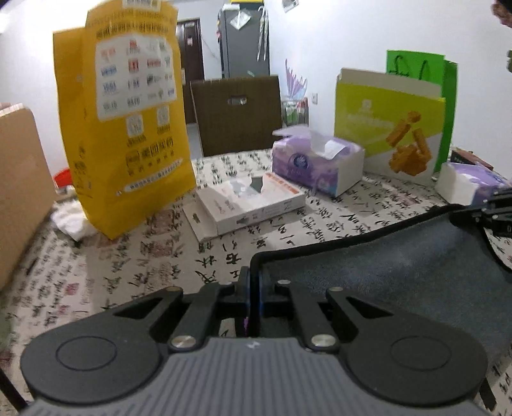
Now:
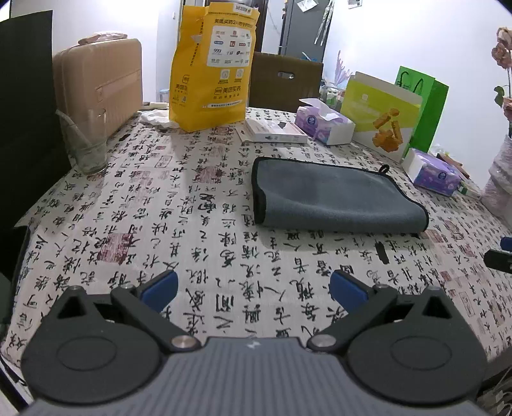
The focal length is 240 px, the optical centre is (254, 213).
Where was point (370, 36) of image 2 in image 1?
[317, 33]
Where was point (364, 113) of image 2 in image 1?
[371, 127]
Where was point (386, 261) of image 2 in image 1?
[493, 404]
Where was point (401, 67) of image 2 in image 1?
[388, 52]
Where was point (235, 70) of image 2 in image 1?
[154, 113]
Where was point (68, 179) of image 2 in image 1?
out of view
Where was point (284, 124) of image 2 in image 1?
[259, 181]
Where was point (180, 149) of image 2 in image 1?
[98, 289]
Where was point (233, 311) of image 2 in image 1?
out of view
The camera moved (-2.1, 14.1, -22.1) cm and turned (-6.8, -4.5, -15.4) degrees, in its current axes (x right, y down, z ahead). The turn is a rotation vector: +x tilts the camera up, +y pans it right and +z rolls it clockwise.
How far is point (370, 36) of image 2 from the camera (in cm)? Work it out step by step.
Match in image 1: (317, 33)
Lens distortion: too large to triangulate
Estimated depth ≈ 137.7 cm
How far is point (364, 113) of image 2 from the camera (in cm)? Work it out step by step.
Match in image 1: (371, 127)
Lens distortion: too large to triangulate
Estimated depth ≈ 56.4 cm
